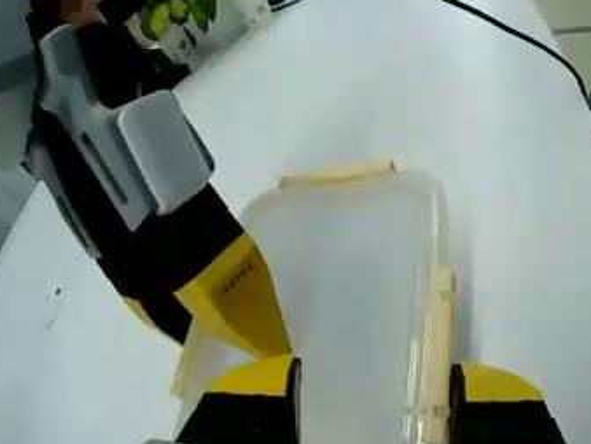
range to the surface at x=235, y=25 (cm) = 65.2
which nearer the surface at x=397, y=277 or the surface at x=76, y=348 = surface at x=397, y=277
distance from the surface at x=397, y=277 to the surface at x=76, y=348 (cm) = 34.4
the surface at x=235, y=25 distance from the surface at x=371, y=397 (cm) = 69.1
